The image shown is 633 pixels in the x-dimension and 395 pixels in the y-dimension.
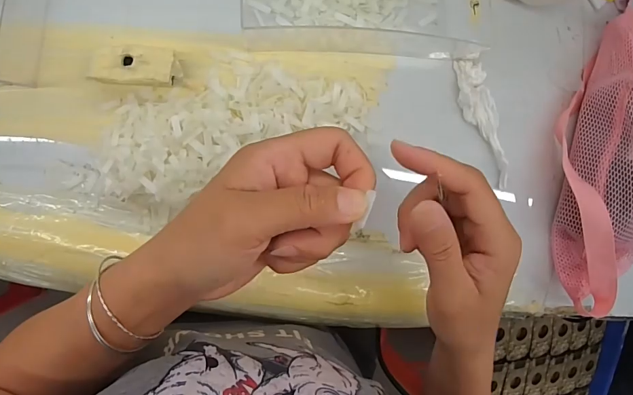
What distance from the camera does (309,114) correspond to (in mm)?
322

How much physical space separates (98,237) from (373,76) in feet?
0.85

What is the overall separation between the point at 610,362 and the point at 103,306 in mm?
854

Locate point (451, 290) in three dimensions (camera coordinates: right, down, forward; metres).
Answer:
(0.077, 0.050, 0.222)

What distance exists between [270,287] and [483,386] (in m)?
0.19

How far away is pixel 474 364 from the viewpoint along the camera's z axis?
0.848 feet

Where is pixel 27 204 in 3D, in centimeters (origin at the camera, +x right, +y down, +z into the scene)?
(-24.3, -0.1, 29.3)

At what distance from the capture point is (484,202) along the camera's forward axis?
0.720ft

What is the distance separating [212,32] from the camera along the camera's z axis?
31.0 centimetres

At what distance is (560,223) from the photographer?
1.206ft

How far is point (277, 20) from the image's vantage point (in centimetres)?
31.0

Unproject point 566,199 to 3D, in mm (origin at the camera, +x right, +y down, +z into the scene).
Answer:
(251, -5, 365)

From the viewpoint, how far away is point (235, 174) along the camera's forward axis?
20.2 cm

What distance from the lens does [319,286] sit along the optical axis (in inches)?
13.22

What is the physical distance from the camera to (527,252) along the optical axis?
37.9cm
